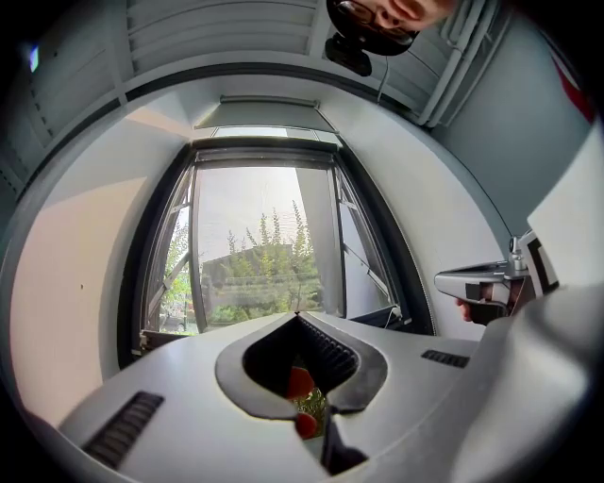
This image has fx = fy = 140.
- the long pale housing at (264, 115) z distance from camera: 0.643 m
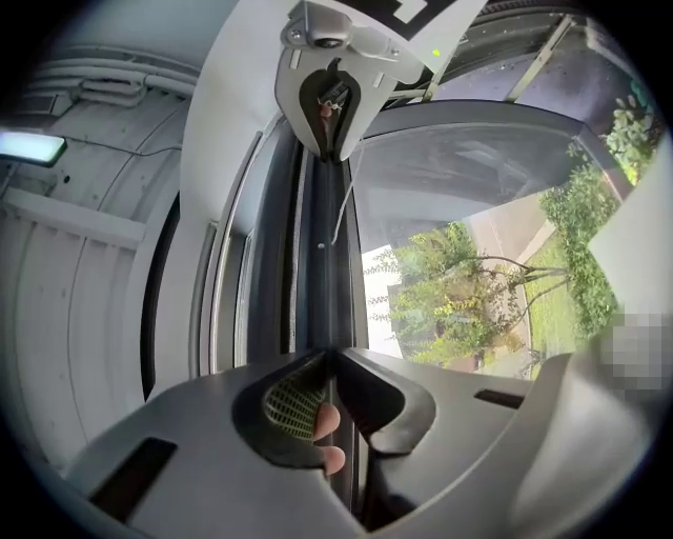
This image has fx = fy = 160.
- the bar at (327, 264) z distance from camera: 0.127 m
